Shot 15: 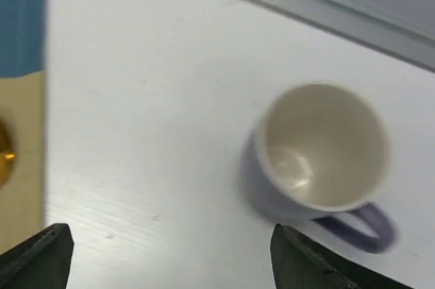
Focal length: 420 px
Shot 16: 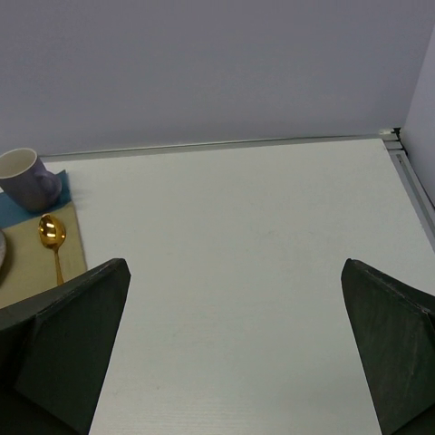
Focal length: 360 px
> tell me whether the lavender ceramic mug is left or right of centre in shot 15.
right
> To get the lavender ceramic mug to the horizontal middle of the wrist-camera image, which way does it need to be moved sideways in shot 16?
right
